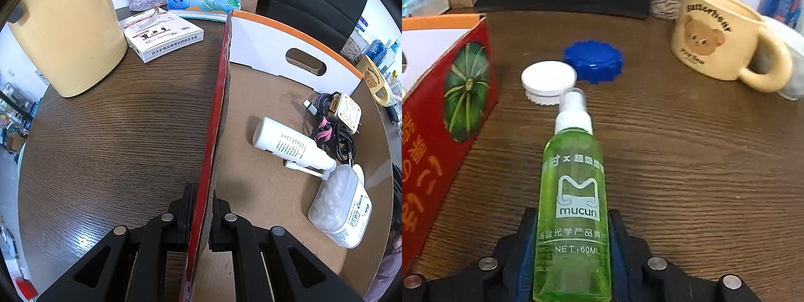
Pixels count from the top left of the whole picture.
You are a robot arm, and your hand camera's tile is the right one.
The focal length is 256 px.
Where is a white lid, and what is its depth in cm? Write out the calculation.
Pixel: (548, 81)
Edge pixels: (522, 83), (575, 83)
Size in the image = 575 - 522 = 53 px
Actual size ≈ 3.9 cm
Depth = focal length × actual size / size in the image = 256 × 3.9 / 53 = 18.8 cm
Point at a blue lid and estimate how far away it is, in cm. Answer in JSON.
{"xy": [594, 60], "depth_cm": 20.2}
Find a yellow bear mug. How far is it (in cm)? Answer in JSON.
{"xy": [718, 41], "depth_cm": 19.9}
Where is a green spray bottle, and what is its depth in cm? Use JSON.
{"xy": [571, 182], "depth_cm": 10.6}
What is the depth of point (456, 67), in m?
0.12
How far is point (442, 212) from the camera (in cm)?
12.8
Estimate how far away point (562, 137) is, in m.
0.12
